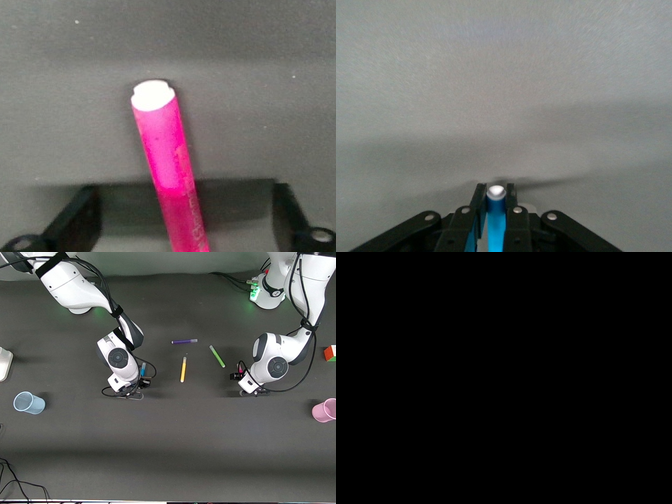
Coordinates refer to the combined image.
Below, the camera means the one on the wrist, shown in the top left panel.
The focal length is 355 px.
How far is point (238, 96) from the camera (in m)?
0.134
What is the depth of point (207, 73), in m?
0.130
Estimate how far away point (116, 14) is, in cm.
11.9
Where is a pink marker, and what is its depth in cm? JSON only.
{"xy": [173, 184], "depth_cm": 13.4}
